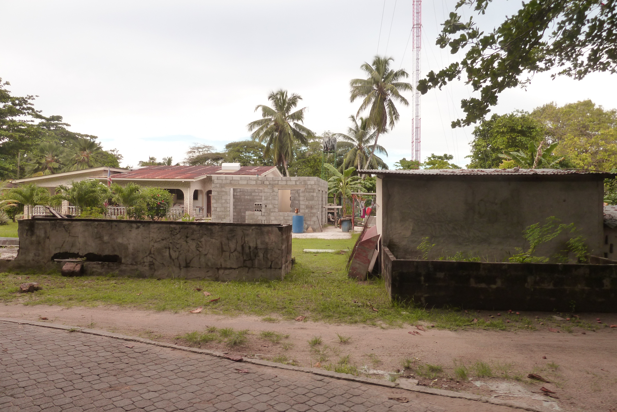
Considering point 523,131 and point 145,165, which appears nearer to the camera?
point 523,131

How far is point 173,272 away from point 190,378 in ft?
14.7

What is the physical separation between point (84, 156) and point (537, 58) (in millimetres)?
41002

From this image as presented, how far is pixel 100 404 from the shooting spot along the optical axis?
3145 millimetres

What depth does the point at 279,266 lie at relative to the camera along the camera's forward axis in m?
7.63

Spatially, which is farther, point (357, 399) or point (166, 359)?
point (166, 359)

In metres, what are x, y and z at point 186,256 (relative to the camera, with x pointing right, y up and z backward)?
(-2.41, -1.00, -7.78)

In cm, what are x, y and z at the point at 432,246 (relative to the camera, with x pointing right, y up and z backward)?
(252, -81, -799)

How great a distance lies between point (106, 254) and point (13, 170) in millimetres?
37309

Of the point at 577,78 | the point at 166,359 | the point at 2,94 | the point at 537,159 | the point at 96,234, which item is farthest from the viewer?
the point at 2,94

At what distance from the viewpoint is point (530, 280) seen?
574cm

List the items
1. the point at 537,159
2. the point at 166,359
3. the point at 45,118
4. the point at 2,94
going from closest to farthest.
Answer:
the point at 166,359 < the point at 537,159 < the point at 2,94 < the point at 45,118

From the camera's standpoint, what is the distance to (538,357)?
423 cm

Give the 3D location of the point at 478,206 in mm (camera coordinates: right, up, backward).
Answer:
(3451, -16, -7980)

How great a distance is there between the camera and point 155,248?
7.88 metres

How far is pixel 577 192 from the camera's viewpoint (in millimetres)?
7766

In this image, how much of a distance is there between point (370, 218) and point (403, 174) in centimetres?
484

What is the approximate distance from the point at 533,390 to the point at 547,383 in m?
0.24

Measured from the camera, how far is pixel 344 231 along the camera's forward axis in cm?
2102

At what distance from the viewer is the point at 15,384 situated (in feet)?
11.3

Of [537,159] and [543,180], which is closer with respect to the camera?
[543,180]

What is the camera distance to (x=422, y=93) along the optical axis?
6.04 metres

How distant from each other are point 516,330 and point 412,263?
159 centimetres
